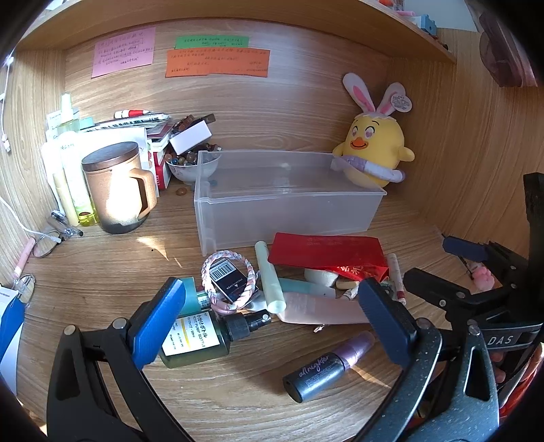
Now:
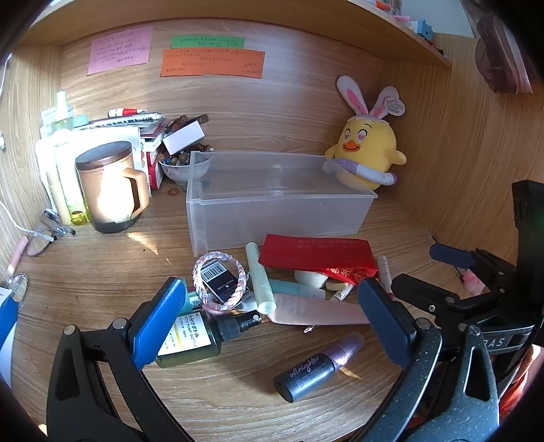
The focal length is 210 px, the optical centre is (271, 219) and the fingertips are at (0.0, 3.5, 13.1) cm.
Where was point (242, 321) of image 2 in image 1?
[251, 321]
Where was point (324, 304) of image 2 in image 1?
[334, 302]
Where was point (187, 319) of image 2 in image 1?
[196, 318]
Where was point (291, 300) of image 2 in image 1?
[301, 299]
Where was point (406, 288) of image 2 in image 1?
[418, 283]
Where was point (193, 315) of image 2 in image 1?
[201, 315]
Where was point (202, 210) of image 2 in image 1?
[210, 209]
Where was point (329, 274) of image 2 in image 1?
[340, 272]
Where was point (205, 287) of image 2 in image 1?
[213, 286]
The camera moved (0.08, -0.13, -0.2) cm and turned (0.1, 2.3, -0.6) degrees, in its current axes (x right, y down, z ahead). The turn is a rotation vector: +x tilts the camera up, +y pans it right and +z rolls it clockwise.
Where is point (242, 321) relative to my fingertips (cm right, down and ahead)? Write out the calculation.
In image 1: (251, 321)
Lens distortion: small
Corrected for the turn = (251, 321) rotated by (-0.1, -2.3, 0.6) degrees = (241, 322)
Parallax in x = 241 - 242 = -1 px, too small to triangulate
Estimated depth: about 15.1 cm
Right of the camera: about -2.3 cm
Down from the camera: about 8.1 cm
Offset = (right, down, depth) - fingertips = (-2.3, 8.1, 15.1) - (0.0, 3.5, 13.1) = (-2.3, 4.6, 2.0) cm
Is that point where the fingertips would close? no
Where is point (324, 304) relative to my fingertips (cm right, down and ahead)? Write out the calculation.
In image 1: (334, 302)
Lens distortion: small
Corrected for the turn = (334, 302) rotated by (-0.1, -2.3, 0.6) degrees = (324, 302)
Parallax in y = 302 - 304 = -2 px, too small to triangulate
Estimated depth: about 18.6 cm
Right of the camera: about 5.1 cm
Down from the camera: about 8.1 cm
Offset = (right, down, depth) - fingertips = (5.1, 8.1, 18.6) - (0.0, 3.5, 13.1) = (5.1, 4.6, 5.5) cm
Is that point where the fingertips would close? no
